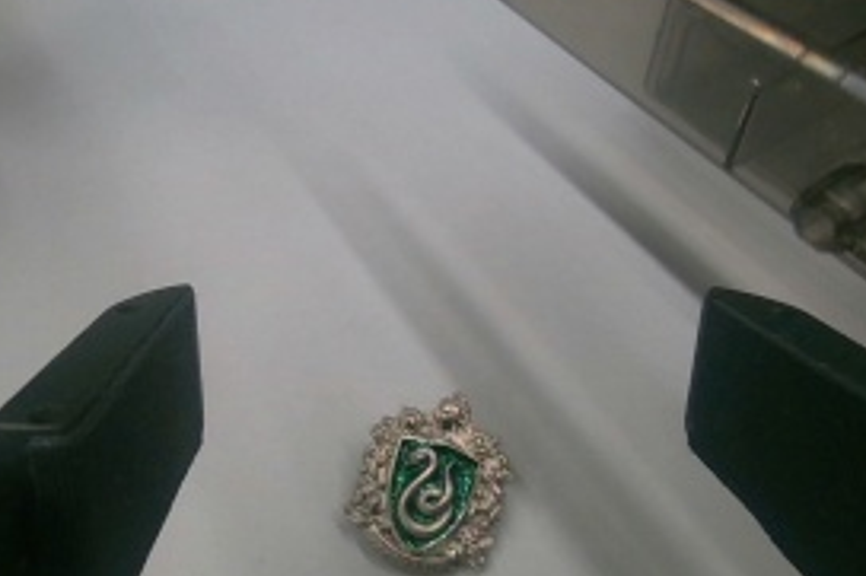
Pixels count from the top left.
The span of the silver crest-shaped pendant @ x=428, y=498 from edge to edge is 3 centimetres.
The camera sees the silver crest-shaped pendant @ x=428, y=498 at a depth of 15 centimetres.
